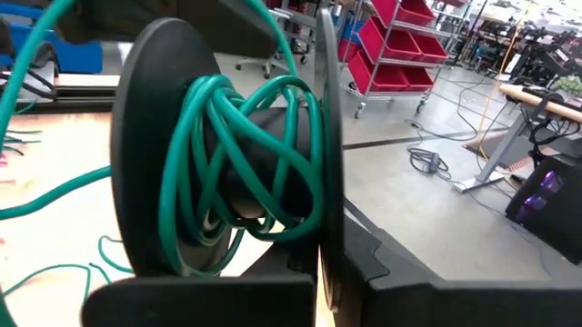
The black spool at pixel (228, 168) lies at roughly 0.09 meters from the camera.
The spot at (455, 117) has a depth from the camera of 3.75 meters.
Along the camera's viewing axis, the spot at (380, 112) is 3.34 meters out.
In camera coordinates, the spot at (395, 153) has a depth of 2.51 meters.
